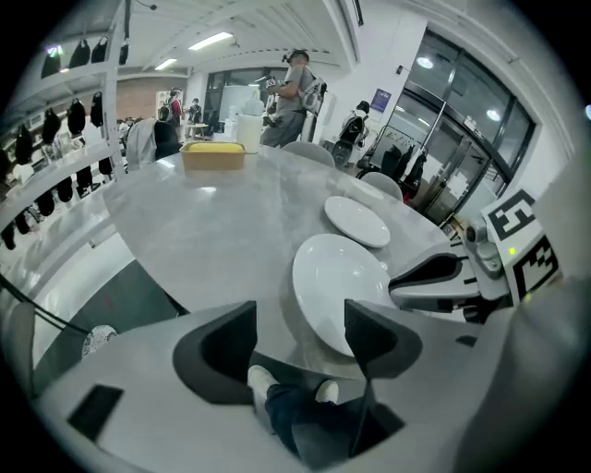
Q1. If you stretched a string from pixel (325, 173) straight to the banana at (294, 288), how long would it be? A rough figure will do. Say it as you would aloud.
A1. Not in this picture

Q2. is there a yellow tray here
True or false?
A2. True

